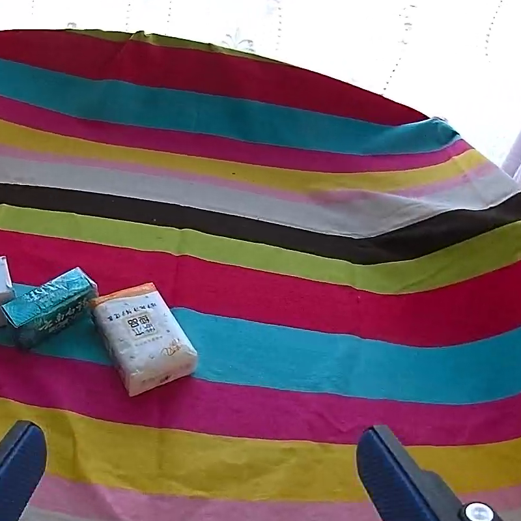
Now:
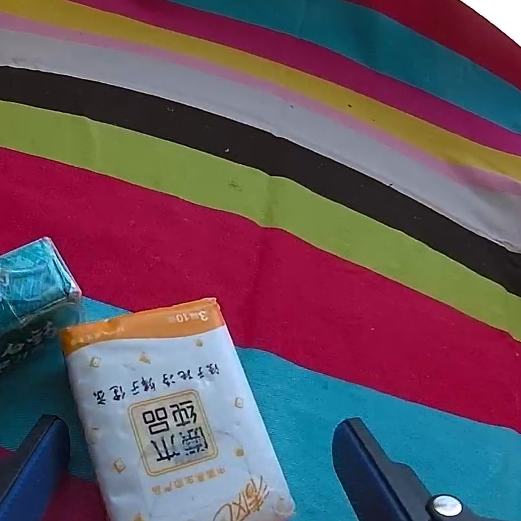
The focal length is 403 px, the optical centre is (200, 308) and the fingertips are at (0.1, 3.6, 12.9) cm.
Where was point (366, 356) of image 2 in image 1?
[242, 306]
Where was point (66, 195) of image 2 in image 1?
[73, 255]
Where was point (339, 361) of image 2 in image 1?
[226, 309]
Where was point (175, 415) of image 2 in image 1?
[140, 320]
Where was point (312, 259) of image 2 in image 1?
[206, 266]
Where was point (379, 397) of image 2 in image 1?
[251, 323]
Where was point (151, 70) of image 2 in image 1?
[100, 176]
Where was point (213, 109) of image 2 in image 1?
[142, 196]
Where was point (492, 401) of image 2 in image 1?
[335, 322]
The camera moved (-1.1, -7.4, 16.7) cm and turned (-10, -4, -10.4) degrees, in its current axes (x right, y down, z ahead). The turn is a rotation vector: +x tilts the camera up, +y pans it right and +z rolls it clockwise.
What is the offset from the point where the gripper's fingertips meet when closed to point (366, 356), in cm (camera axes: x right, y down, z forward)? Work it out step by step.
In image 1: (242, 306)
Lens distortion: large, but it has little effect on this depth
Corrected for the turn = (242, 306) rotated by (10, 4, 10.4) degrees = (278, 245)
Shift in y = 245 - 356 = -111 px
Pixels from centre = 245 - 308 = -63 px
Depth = (focal length × move down - pixels from centre × move ahead) / shift = (403 × (-7.4) - (-63) × 16.7) / (-111) = (-2982.2 - (-1052.1)) / (-111) = -1930.1 / (-111) = 17.4 cm
Right of the camera ≈ 7.7 cm
Down from the camera ≈ 2.2 cm
Offset = (right, down, depth) - fingertips = (7.7, 2.2, 17.4) - (0.1, 3.6, 12.9) = (7.6, -1.4, 4.5) cm
Between the fingers? no
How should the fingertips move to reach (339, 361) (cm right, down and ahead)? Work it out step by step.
In image 1: (226, 309)
Lens distortion: small
Corrected for the turn = (226, 309) rotated by (10, 4, 10.4) degrees = (261, 246)
Shift in y = 246 - 361 = -115 px
Pixels from centre = 246 - 308 = -62 px
Depth = (focal length × move down - pixels from centre × move ahead) / shift = (403 × (-7.4) - (-62) × 16.7) / (-115) = (-2982.2 - (-1035.4)) / (-115) = -1946.8 / (-115) = 16.9 cm
Right of the camera ≈ 6.1 cm
Down from the camera ≈ 2.3 cm
Offset = (right, down, depth) - fingertips = (6.1, 2.3, 16.9) - (0.1, 3.6, 12.9) = (6.0, -1.3, 4.0) cm
Between the fingers? no
